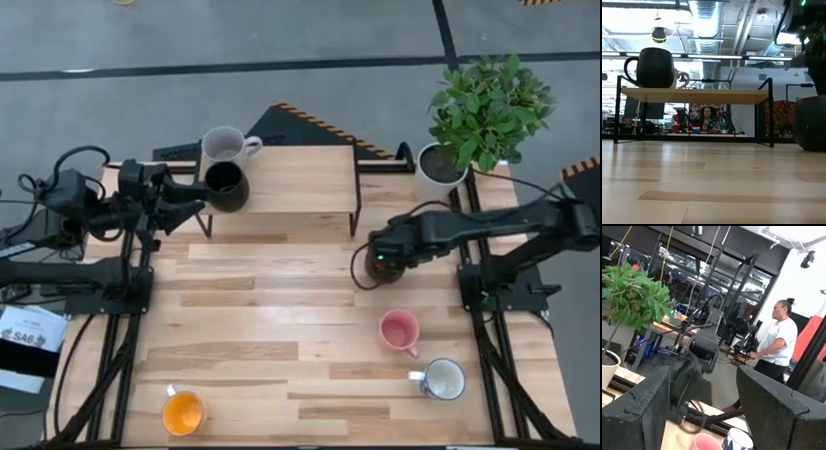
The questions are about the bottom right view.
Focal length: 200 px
Q1. distance from point (x=619, y=387) to point (x=794, y=387)?
(a) 138 centimetres
(b) 280 centimetres
(c) 68 centimetres
(d) 34 centimetres
A1. (c)

Q2. Point (x=822, y=285) — depth?
(a) 461 centimetres
(b) 236 centimetres
A2. (a)

Q3. Let me check the distance from point (x=822, y=285) to point (x=637, y=352).
(a) 408 centimetres
(b) 205 centimetres
(c) 813 centimetres
A3. (a)

Q4. please estimate depth for point (x=637, y=352)
(a) 1185 centimetres
(b) 547 centimetres
(c) 2566 centimetres
(d) 252 centimetres
A4. (d)

